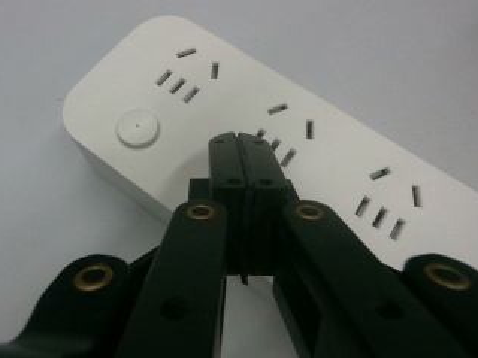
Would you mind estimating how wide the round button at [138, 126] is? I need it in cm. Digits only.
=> 1.4
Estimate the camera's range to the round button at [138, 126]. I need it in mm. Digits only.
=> 113
